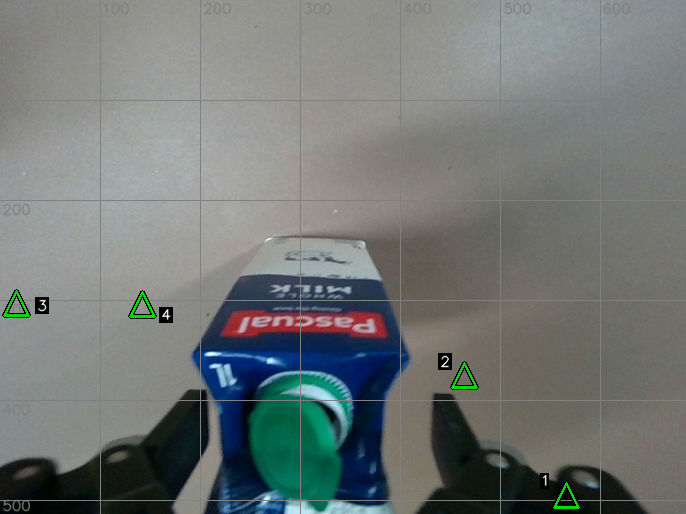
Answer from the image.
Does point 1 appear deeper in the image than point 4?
Nope.
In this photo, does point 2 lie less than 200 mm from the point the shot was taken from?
Nope.
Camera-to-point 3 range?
Approximately 315 mm.
